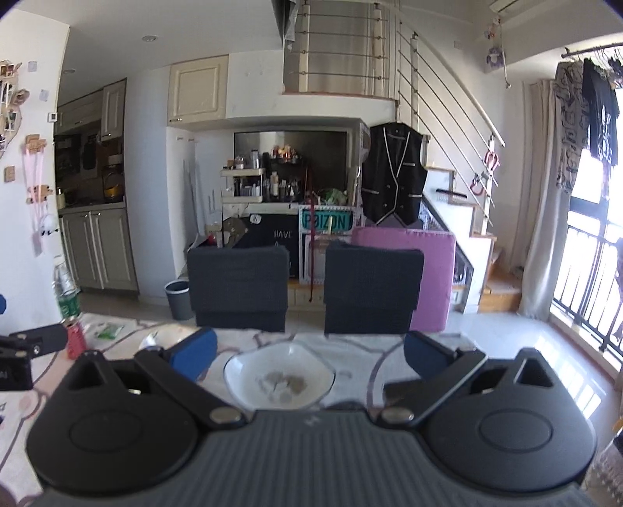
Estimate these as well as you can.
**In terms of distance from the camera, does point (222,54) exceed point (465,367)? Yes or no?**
yes

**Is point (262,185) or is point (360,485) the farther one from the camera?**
point (262,185)

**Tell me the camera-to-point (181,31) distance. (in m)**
1.15

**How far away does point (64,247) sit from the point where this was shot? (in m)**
2.15

